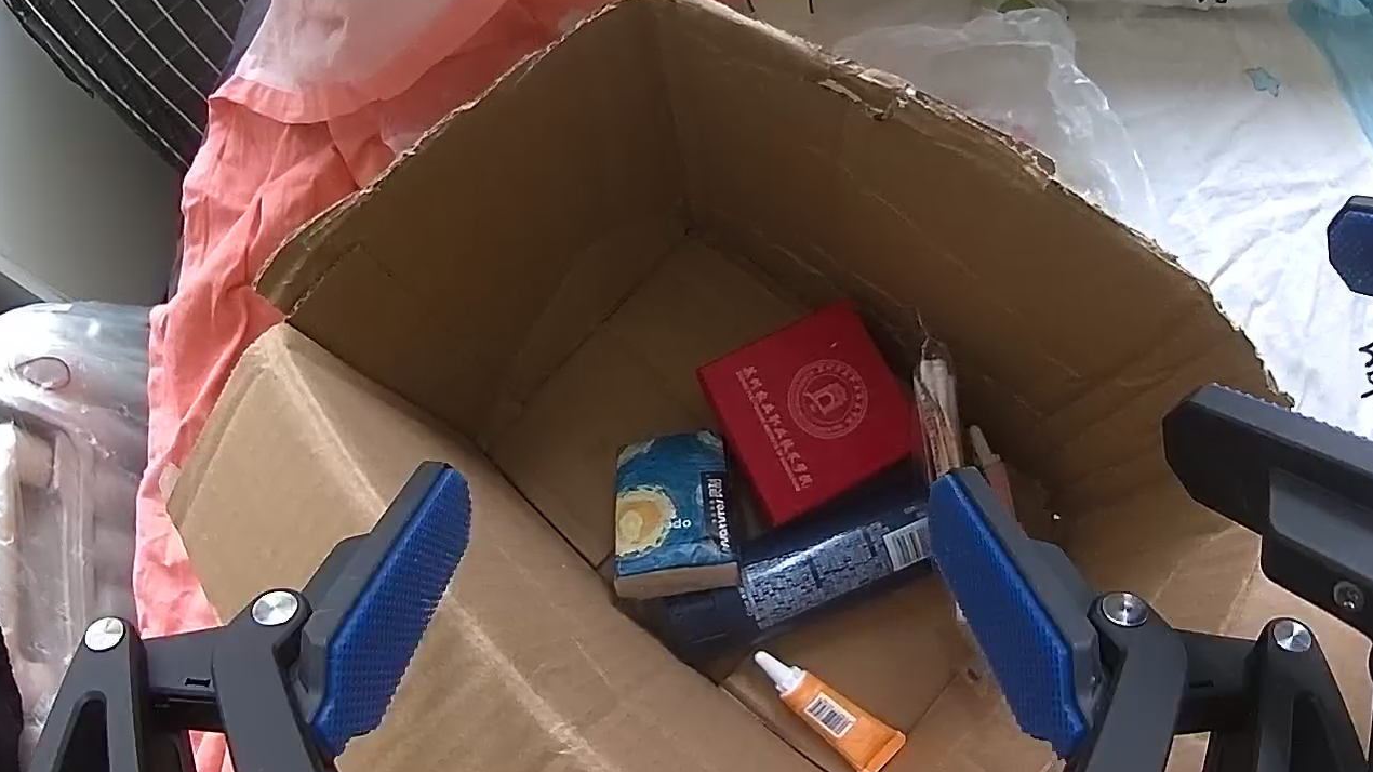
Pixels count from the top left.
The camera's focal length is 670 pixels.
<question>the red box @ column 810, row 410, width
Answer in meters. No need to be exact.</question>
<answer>about 0.07 m</answer>
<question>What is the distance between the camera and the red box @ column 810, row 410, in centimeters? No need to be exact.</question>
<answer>about 25 cm</answer>
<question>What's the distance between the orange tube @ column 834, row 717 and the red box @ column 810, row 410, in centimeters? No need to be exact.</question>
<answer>about 12 cm</answer>
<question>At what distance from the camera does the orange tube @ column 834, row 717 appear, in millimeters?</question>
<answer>about 217 mm</answer>
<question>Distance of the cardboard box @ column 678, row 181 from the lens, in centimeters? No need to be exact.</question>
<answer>about 29 cm</answer>
